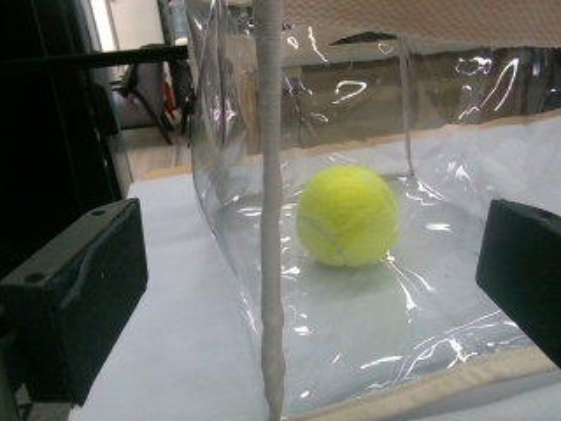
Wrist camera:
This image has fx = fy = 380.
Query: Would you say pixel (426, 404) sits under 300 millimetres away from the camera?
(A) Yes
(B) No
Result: (A) Yes
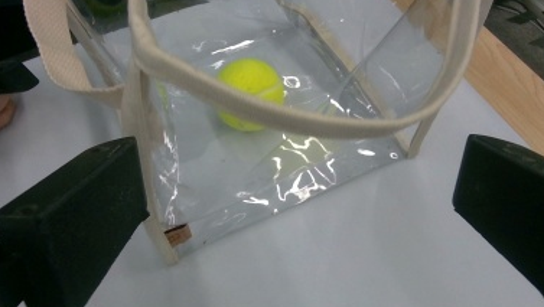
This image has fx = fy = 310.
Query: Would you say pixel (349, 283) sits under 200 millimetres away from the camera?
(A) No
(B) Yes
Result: (A) No
